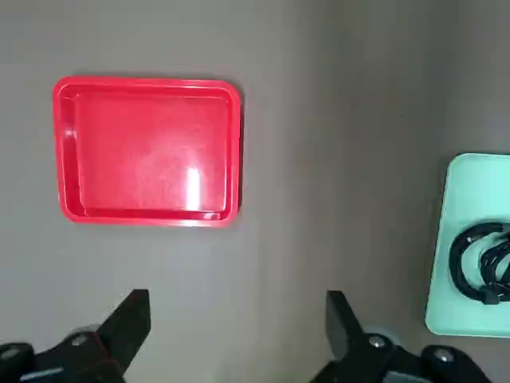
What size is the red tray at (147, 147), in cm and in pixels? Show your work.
Physical size ≈ 33.7 cm
Edges: (56, 149), (239, 153)
Size in the image = √((239 - 56)² + (153 - 149)²) = 183 px
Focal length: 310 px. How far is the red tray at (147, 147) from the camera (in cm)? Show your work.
Depth = focal length · physical size / size in the image = 310 · 33.7 / 183 = 57.1 cm
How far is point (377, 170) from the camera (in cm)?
60.1
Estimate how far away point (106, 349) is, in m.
0.101
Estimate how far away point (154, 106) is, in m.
0.578
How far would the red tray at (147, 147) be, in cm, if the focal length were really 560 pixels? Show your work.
Depth = focal length · physical size / size in the image = 560 · 33.7 / 183 = 103.1 cm
